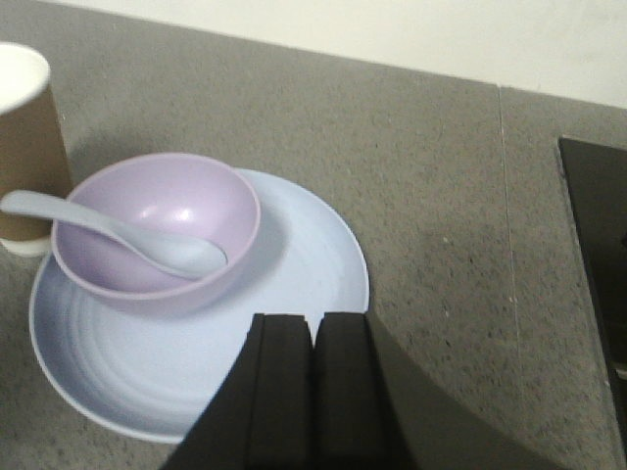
Prompt: Q: distance between the point at x=34, y=321 and the point at x=506, y=191?
[A] 101.4 centimetres [B] 63.6 centimetres [C] 40.0 centimetres [D] 161.5 centimetres
Response: C

Prompt: As seen in the photo, which lies farther from the camera: the point at x=489, y=227 or the point at x=167, y=369?
[A] the point at x=167, y=369 [B] the point at x=489, y=227
Response: B

Prompt: camera to the point at x=231, y=131 distance pls
[A] 49.8 centimetres [B] 208.9 centimetres [C] 102.0 centimetres [D] 24.3 centimetres
Response: A

Prompt: Which of these is closer to the viewer: the point at x=506, y=191 or the point at x=34, y=321?
[A] the point at x=506, y=191 [B] the point at x=34, y=321
Response: B

Prompt: What's the camera's distance to the point at x=218, y=166?
[A] 70.6 centimetres [B] 36.4 centimetres [C] 9.7 centimetres [D] 18.8 centimetres
Response: B

Prompt: Along the viewing direction, how far away is the point at x=171, y=413?
[A] 3.4 centimetres [B] 13.8 centimetres [C] 6.8 centimetres [D] 27.8 centimetres
Response: D

Prompt: In the actual world, the point at x=231, y=131 is how far from the point at x=167, y=369?
[A] 72.6 centimetres [B] 119.2 centimetres [C] 26.9 centimetres [D] 44.2 centimetres
Response: C

